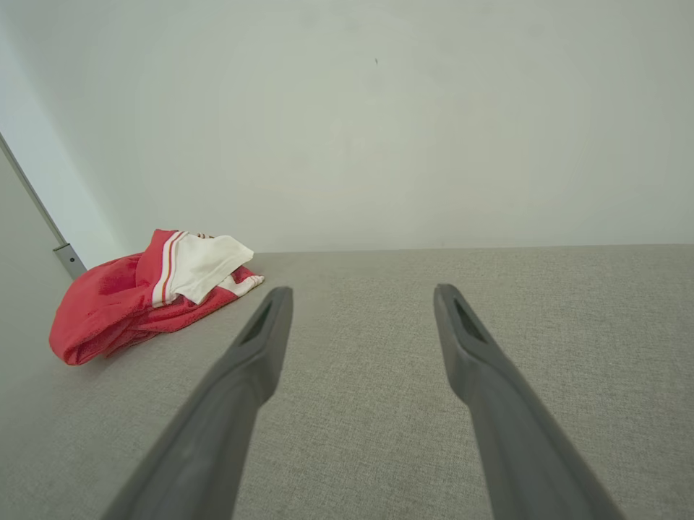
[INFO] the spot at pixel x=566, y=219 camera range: 53 cm
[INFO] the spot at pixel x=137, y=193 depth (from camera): 102 cm
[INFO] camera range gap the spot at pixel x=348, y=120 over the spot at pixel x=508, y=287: 32 cm
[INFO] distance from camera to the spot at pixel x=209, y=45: 71 cm
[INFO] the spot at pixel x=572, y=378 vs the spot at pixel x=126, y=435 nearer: the spot at pixel x=572, y=378
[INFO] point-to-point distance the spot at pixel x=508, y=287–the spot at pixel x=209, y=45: 71 cm
